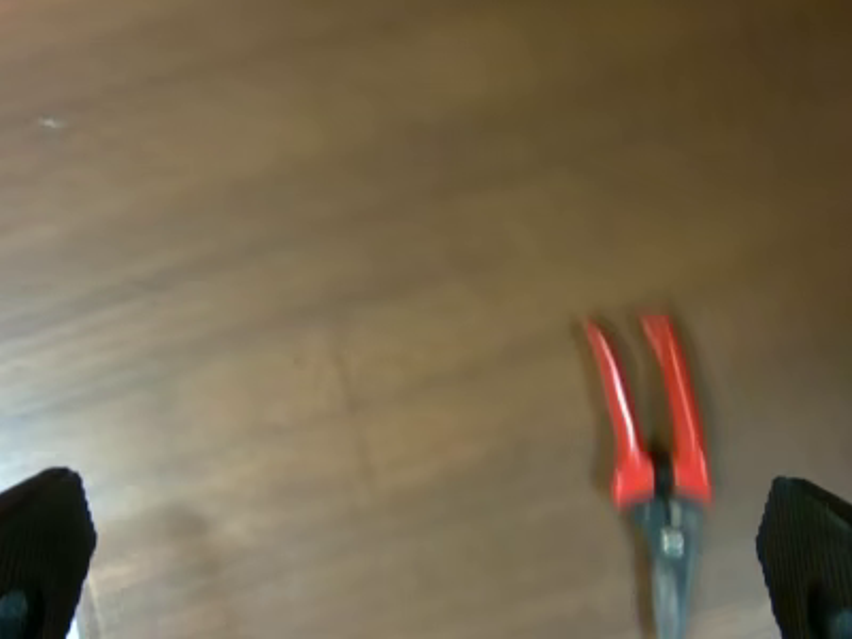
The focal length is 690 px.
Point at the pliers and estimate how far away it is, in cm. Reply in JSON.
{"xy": [659, 488], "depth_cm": 36.7}
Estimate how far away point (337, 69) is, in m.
0.436
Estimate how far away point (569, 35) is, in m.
0.436
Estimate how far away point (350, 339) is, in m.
0.395
